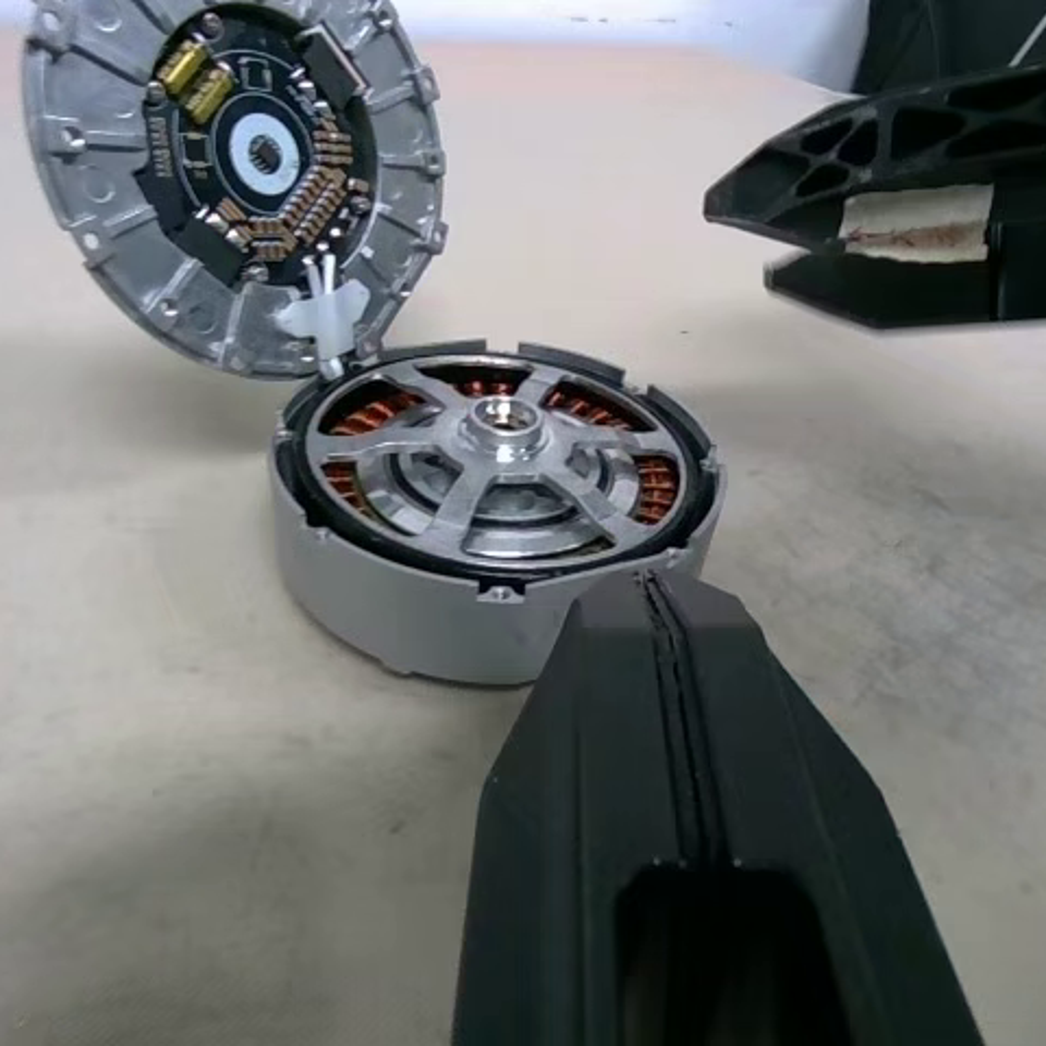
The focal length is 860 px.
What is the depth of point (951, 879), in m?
0.14
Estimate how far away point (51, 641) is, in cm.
16.1
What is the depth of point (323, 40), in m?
0.18
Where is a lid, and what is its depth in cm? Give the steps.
Location: (238, 157)
Opposite edges: (44, 189), (441, 189)
Size in the image = 441 - 44 = 397 px
True size ≈ 8.5 cm
Distance from the camera = focal length · true size / size in the image = 860 · 8.5 / 397 = 18.4 cm
